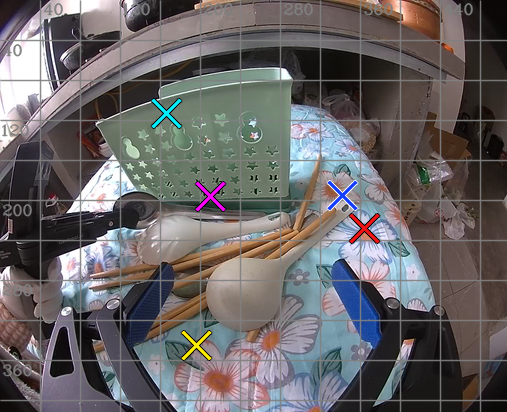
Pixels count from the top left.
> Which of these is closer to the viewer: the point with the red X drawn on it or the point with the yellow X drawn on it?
The point with the yellow X drawn on it is in front.
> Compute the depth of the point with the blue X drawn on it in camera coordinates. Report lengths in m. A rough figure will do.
About 0.21 meters.
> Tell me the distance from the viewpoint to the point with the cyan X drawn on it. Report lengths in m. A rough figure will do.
Roughly 0.13 meters.
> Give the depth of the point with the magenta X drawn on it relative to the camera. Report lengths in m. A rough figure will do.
Depth: 0.21 meters.
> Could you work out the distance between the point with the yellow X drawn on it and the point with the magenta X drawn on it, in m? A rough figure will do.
0.15 meters or so.
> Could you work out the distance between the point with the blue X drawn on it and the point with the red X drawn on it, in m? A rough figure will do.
Roughly 0.05 meters in a straight line.
